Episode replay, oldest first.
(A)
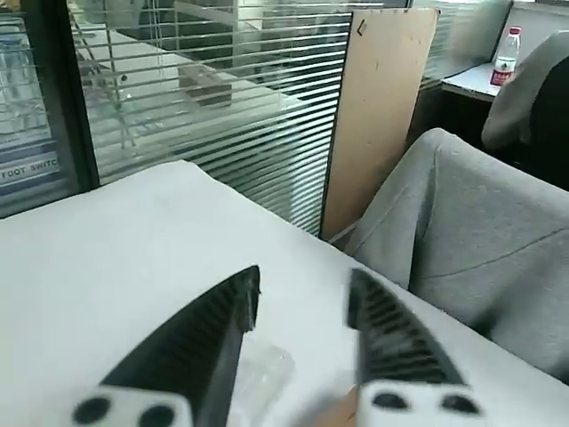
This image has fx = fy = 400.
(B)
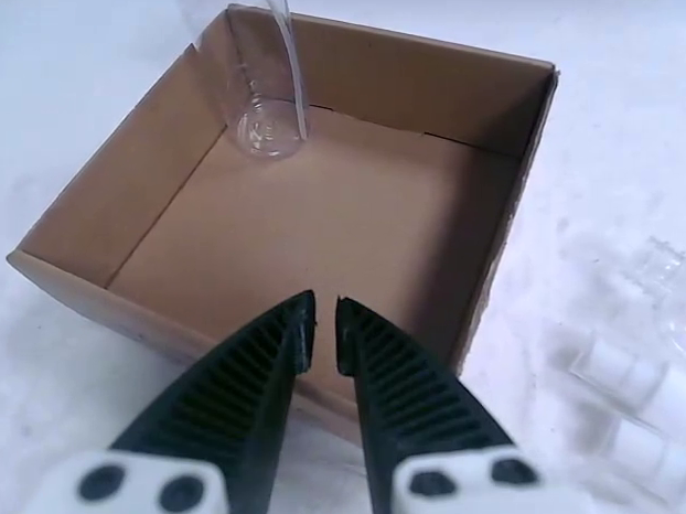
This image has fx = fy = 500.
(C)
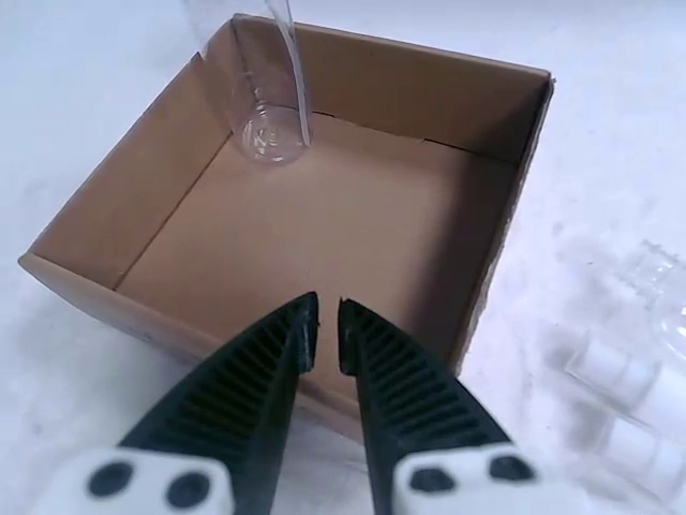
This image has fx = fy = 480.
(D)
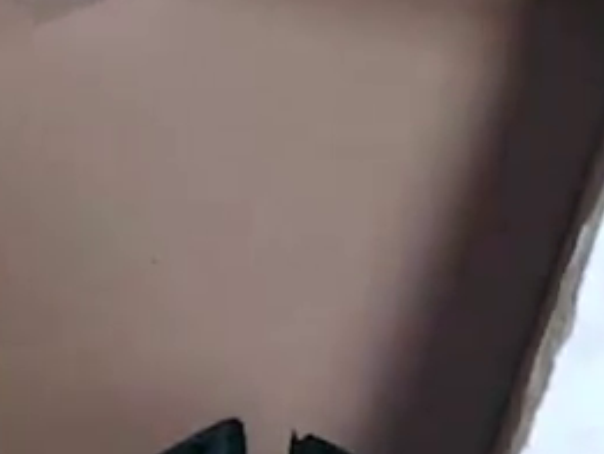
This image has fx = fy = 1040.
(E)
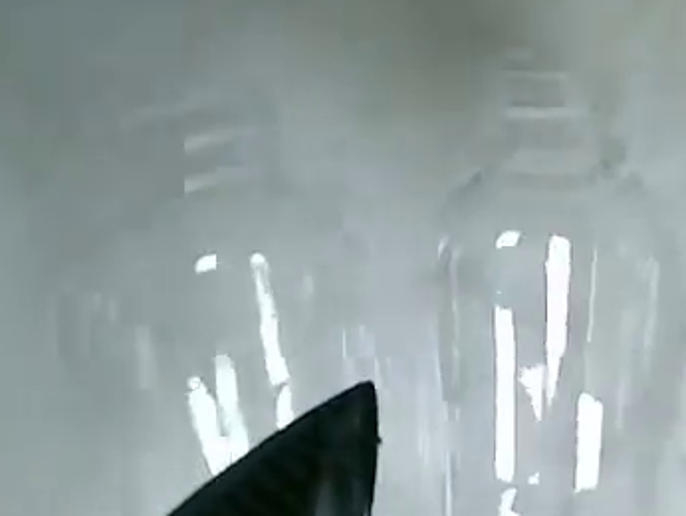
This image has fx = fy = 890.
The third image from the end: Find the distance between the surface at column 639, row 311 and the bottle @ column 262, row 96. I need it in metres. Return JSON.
{"answer_m": 0.209}
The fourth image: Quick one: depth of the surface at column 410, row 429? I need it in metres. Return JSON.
{"answer_m": 0.183}
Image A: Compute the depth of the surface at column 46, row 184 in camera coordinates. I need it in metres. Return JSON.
{"answer_m": 0.632}
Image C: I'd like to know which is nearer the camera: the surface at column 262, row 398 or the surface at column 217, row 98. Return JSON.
{"answer": "surface at column 262, row 398"}
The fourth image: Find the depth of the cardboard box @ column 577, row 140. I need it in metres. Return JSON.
{"answer_m": 0.213}
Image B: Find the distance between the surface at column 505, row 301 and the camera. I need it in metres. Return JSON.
{"answer_m": 0.213}
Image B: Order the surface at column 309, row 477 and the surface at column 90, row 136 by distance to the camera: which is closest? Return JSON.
{"answer": "surface at column 309, row 477"}
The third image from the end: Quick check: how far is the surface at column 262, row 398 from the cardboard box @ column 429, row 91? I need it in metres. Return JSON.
{"answer_m": 0.185}
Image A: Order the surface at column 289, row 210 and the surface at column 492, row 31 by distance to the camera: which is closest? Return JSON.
{"answer": "surface at column 289, row 210"}
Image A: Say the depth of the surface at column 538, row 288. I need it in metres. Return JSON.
{"answer_m": 0.434}
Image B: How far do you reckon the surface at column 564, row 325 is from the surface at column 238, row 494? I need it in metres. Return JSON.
{"answer_m": 0.164}
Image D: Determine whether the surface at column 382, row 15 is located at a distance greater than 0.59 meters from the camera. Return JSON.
{"answer": false}
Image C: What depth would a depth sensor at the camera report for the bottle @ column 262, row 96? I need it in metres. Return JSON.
{"answer_m": 0.261}
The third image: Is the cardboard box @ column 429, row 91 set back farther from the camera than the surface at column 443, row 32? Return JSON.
{"answer": false}
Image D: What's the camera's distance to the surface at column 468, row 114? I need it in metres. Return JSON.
{"answer_m": 0.220}
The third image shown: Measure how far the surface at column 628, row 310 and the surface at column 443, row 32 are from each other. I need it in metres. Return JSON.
{"answer_m": 0.222}
